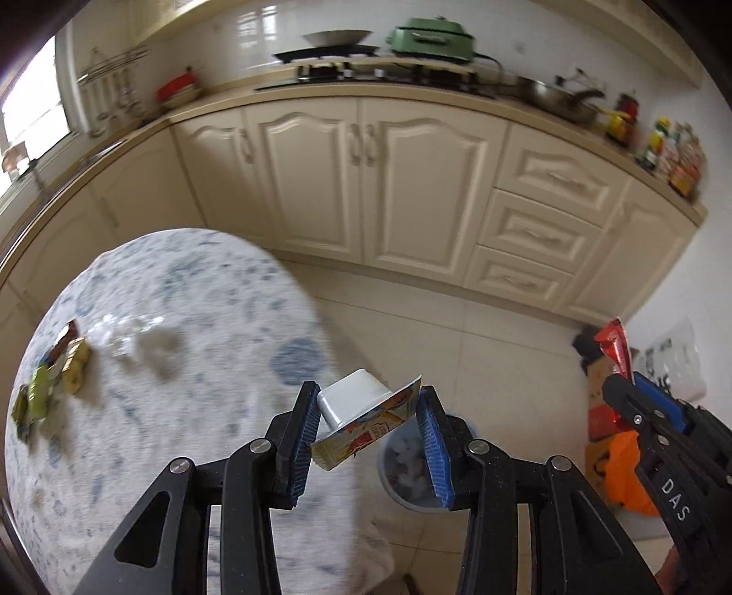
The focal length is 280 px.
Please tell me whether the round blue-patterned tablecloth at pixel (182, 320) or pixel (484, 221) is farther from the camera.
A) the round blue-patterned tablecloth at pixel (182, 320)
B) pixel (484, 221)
B) pixel (484, 221)
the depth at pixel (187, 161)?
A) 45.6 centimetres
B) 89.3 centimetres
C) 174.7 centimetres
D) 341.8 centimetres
B) 89.3 centimetres
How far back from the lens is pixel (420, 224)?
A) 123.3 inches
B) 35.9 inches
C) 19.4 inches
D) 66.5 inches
B) 35.9 inches
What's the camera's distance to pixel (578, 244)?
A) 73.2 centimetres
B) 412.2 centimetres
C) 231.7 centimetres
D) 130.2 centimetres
A) 73.2 centimetres
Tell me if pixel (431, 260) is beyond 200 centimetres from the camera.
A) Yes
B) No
B) No
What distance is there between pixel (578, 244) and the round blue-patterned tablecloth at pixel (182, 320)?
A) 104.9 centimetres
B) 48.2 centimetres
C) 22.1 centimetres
A) 104.9 centimetres
